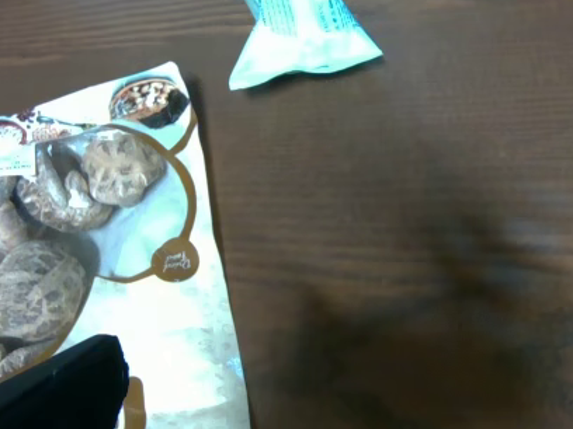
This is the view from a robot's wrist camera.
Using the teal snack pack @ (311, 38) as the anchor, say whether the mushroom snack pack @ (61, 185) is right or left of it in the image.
Left
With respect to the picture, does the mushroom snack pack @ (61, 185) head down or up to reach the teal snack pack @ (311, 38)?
Up
